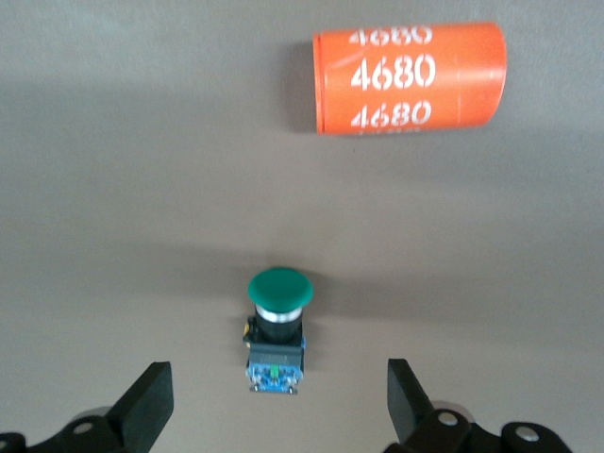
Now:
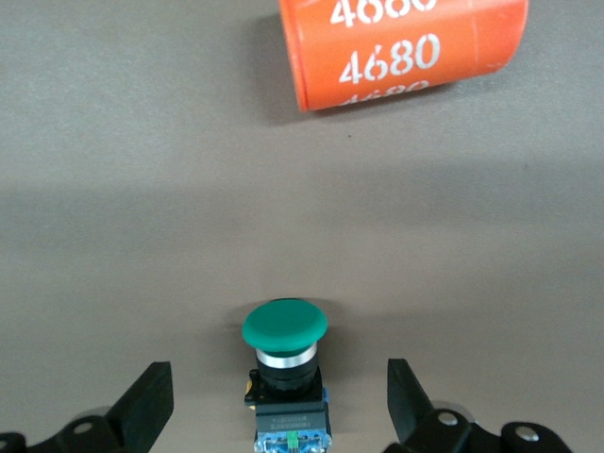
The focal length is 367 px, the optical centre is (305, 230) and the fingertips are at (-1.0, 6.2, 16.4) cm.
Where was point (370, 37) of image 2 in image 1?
[379, 98]
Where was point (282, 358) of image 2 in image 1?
[275, 314]
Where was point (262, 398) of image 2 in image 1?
[256, 339]
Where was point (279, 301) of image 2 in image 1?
[277, 270]
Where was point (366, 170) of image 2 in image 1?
[363, 179]
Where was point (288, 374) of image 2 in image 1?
[278, 326]
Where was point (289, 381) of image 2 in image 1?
[278, 331]
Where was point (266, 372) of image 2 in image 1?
[261, 321]
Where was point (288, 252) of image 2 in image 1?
[290, 233]
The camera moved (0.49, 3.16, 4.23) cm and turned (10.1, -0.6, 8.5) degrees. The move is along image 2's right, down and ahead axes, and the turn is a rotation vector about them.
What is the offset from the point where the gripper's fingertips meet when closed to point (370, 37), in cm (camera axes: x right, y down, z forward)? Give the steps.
In image 1: (379, 98)
Lens distortion: small
Corrected for the turn = (379, 98) rotated by (-10.1, 0.6, -8.5) degrees = (365, 158)
Parallax in y = 158 - 37 = 121 px
Pixels from centre = 158 - 230 = -72 px
Depth = (focal length × move down - pixels from centre × move ahead) / parallax = (367 × 3.16 - (-72) × 4.23) / 121 = (1159.72 - (-304.56)) / 121 = 1464.28 / 121 = 12.1 cm
Right of the camera = (x - centre x) × depth / focal length = (370 - 305) × 12.1 / 367 = 2.1 cm
Down from the camera = (y - centre y) × depth / focal length = (37 - 230) × 12.1 / 367 = -6.4 cm
From the fingertips = (right, down, depth) - fingertips = (2.1, -6.4, 12.1) - (-1.0, 6.2, 16.4) = (3.1, -12.6, -4.3) cm
Would the fingertips close on that exact spot? no
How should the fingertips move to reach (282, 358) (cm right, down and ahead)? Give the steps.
In image 1: (275, 314)
Lens distortion: small
Corrected for the turn = (275, 314) rotated by (-10.1, 0.6, -8.5) degrees = (296, 389)
Parallax in y = 389 - 358 = 31 px
Pixels from centre = 389 - 230 = 159 px
Depth = (focal length × move down - pixels from centre × move ahead) / parallax = (367 × 3.16 - 159 × 4.23) / 31 = (1159.72 - 672.57) / 31 = 487.15 / 31 = 15.7 cm
Right of the camera = (x - centre x) × depth / focal length = (282 - 305) × 15.7 / 367 = -1.0 cm
Down from the camera = (y - centre y) × depth / focal length = (358 - 230) × 15.7 / 367 = 5.5 cm
From the fingertips = (right, down, depth) - fingertips = (-1.0, 5.5, 15.7) - (-1.0, 6.2, 16.4) = (0.0, -0.7, -0.7) cm
Would the fingertips close on that exact spot? yes
